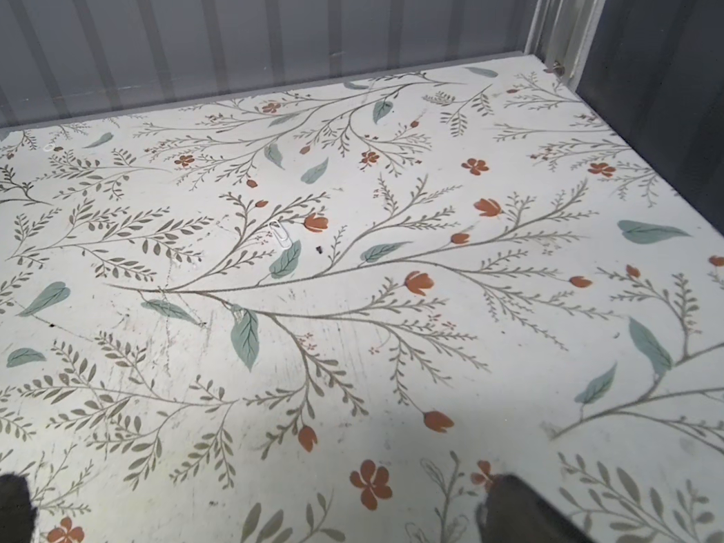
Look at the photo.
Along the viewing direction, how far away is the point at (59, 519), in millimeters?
177
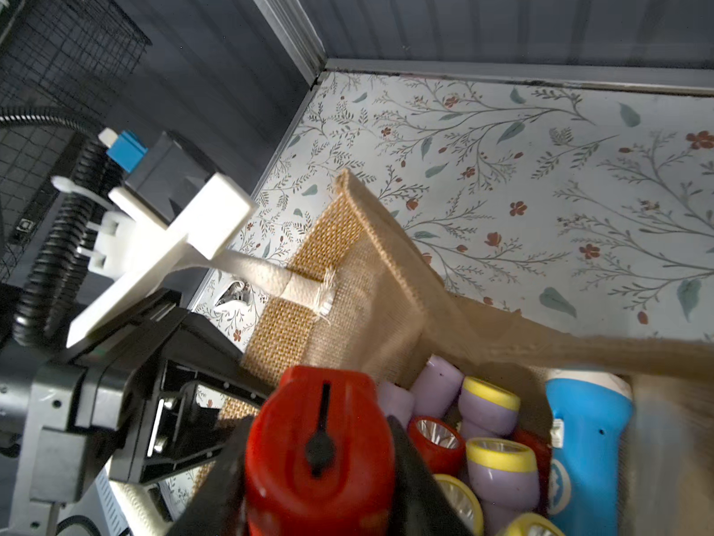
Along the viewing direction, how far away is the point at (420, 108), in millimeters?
446
